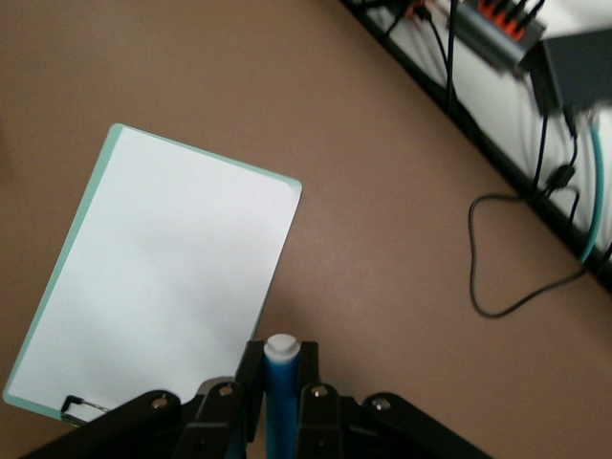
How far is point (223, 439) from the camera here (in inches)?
3.52

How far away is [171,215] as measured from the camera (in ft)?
1.29

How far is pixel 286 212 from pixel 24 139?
0.30 meters

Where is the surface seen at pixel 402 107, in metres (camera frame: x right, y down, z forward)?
(0.105, -0.138, 0.412)

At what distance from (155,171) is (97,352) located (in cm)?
19.7

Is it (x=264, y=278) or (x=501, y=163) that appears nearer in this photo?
(x=264, y=278)

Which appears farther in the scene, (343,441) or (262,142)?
(262,142)

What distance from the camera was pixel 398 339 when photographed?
1.261 feet

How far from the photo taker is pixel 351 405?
0.386ft

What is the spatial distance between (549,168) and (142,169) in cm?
45.1

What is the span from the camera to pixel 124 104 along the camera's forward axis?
16.04 inches

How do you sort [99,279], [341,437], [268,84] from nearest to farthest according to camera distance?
[341,437] < [99,279] < [268,84]

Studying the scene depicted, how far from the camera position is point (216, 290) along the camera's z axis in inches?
15.18

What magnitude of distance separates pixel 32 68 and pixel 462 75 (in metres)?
0.49

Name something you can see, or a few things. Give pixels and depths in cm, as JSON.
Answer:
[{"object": "blue marker", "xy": [280, 402], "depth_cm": 14.6}]

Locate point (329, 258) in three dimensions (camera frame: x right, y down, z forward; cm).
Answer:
(2.2, 2.9, 39.3)

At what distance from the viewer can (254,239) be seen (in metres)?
0.39

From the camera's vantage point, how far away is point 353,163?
15.92 inches
